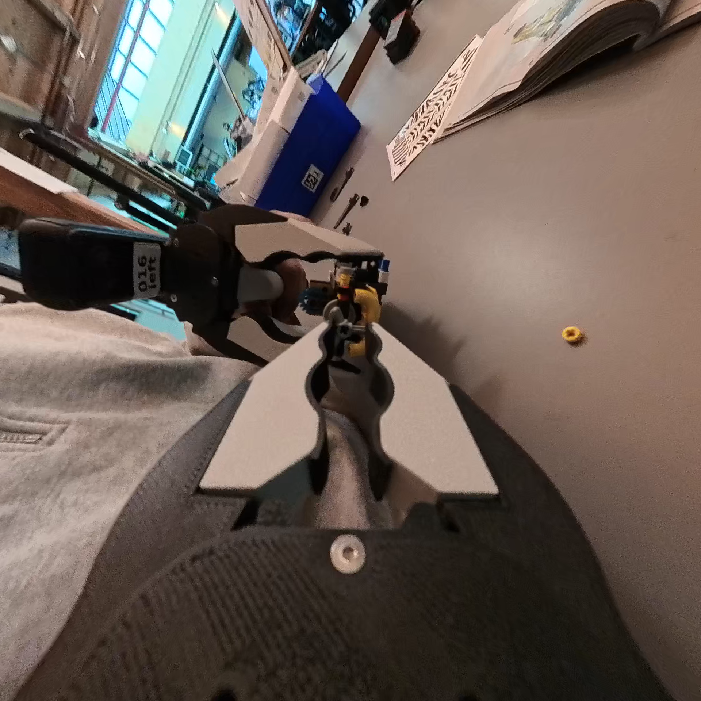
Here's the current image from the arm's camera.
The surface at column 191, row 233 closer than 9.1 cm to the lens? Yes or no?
No.
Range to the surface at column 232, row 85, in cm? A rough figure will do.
494
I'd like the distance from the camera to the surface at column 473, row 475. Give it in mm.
67
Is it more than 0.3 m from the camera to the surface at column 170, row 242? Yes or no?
No.
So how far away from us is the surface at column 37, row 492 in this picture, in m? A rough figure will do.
0.15
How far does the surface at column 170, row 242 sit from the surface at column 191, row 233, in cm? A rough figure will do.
2
